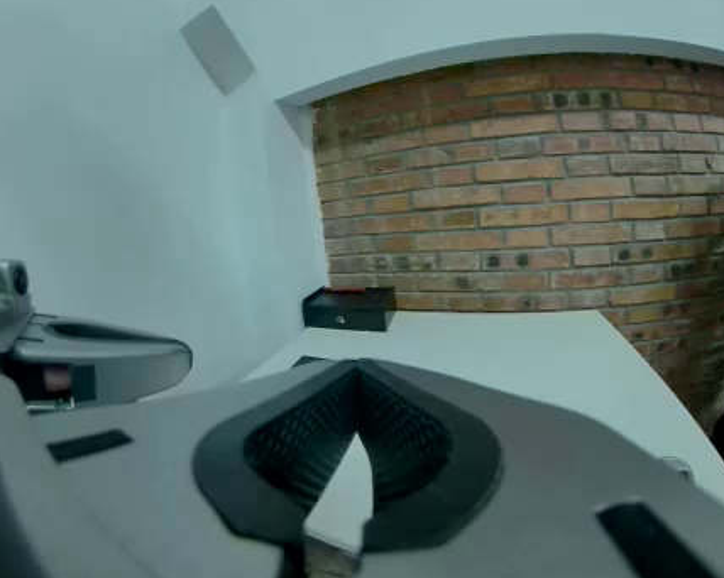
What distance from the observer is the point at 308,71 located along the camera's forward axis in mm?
499

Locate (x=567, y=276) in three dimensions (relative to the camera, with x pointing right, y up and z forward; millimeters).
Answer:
(538, 12, 570)

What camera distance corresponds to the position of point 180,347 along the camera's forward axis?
0.141 meters

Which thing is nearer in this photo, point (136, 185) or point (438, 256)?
point (136, 185)

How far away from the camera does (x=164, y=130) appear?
442 millimetres

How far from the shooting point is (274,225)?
2.069 feet

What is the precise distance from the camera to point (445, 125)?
563 millimetres

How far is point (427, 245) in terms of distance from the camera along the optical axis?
69.0 centimetres

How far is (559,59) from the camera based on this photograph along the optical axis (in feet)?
1.267

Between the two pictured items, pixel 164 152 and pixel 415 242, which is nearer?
pixel 164 152

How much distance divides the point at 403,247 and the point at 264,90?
1.936ft

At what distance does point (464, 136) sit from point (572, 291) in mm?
508

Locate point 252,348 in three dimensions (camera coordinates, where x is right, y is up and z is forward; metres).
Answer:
(-0.336, -0.194, 0.773)

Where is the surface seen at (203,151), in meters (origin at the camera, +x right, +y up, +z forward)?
(-0.427, 0.349, 0.552)

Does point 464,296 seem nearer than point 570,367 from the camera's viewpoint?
No

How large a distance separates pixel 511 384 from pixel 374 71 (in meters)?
0.732

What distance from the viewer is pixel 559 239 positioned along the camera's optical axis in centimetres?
55.2

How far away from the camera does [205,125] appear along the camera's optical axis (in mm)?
537

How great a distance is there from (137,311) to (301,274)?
42.8 centimetres

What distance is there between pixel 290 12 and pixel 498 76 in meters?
0.607

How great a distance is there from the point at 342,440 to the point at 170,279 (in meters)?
0.613
